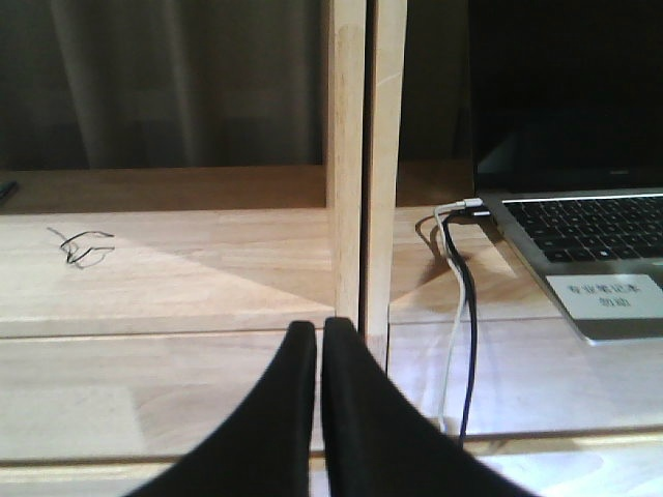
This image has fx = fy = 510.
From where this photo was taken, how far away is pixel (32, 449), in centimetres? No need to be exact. The camera sees pixel (32, 449) at a depth of 45 cm.
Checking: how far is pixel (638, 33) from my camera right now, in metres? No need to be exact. The distance from the camera to pixel (638, 33) is 0.53 m.
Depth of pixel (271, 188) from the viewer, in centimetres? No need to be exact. Along the camera's viewing axis, pixel (271, 188) is 59 cm out.
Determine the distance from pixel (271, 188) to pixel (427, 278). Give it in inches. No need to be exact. Pixel (427, 278) lies at a distance from pixel (271, 188) of about 9 in.
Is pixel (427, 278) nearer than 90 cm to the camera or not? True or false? true
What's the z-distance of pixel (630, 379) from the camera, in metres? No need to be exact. Pixel (630, 379) is at a depth of 0.43 m.
